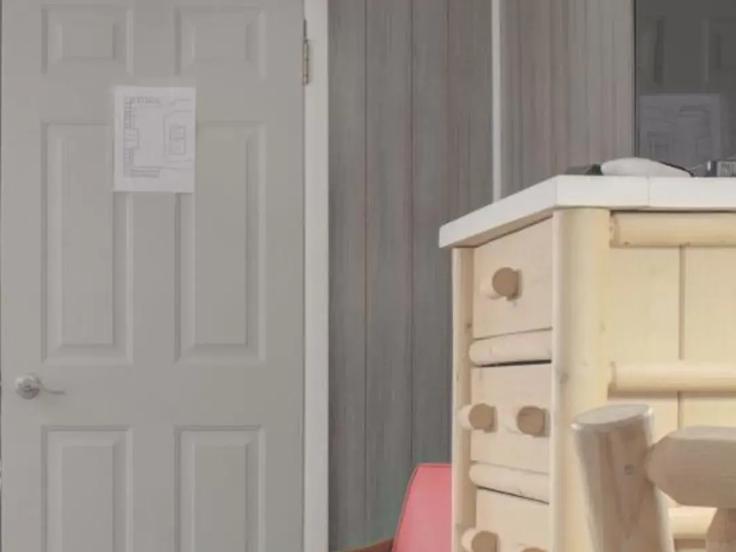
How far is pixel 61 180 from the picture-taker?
378 cm

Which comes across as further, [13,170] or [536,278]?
[13,170]

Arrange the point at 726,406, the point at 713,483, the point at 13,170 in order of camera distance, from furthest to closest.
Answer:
the point at 13,170 > the point at 726,406 > the point at 713,483

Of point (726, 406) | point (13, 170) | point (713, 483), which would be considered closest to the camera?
point (713, 483)

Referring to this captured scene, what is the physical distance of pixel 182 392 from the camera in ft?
12.5

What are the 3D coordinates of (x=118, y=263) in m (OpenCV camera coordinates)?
(-0.66, -0.04, 3.79)

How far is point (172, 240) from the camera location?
3824 millimetres

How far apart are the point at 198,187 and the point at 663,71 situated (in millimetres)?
1587

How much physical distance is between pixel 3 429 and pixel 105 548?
42 centimetres

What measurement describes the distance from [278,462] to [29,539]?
0.69m

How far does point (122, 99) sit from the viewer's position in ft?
12.5

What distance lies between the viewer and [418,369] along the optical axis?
397 centimetres

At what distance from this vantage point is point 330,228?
392 cm

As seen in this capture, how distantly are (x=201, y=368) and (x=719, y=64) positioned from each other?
1.84m

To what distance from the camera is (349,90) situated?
397 centimetres

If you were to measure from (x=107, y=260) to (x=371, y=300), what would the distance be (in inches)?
28.2

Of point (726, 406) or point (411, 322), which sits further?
point (411, 322)

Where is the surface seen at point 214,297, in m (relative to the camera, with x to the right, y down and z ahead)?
(-0.41, 0.06, 3.84)

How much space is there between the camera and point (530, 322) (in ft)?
7.05

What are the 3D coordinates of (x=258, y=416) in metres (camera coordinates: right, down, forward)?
(-0.29, 0.37, 3.84)

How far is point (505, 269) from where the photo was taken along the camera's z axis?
7.28 ft

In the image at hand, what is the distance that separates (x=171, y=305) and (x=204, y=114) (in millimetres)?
512

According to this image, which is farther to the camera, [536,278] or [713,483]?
[536,278]
